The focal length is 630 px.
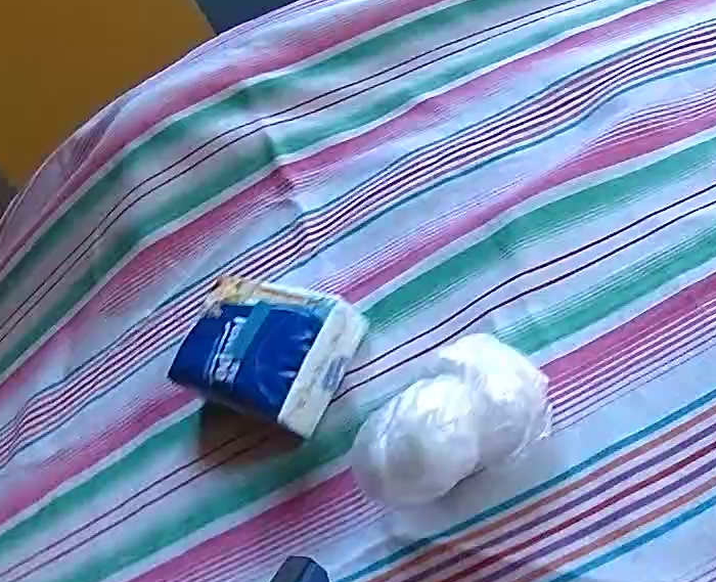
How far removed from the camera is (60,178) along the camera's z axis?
429 millimetres

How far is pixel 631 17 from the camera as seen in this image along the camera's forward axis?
0.306 m

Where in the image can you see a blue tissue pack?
(270,360)

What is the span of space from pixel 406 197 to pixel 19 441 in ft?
0.894

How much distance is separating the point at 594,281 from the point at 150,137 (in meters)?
0.278

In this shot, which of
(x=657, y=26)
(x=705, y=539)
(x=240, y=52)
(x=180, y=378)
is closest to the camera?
(x=705, y=539)

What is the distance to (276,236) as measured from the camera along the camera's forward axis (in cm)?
32.5

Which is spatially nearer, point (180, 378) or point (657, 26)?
point (180, 378)

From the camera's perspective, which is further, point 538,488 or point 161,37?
point 161,37

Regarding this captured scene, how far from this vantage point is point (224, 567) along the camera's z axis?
228 millimetres

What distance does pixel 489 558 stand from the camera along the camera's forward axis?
17.9cm

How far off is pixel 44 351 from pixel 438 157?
0.276m

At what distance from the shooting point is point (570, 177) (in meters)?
0.254

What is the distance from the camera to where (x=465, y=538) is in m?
0.187

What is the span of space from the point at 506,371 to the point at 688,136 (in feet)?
0.471

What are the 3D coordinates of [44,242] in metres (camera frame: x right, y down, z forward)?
(-0.218, -0.040, 0.395)

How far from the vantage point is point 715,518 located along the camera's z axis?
15.2cm

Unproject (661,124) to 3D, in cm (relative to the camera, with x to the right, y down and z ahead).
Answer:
(13.0, -7.9, 25.1)
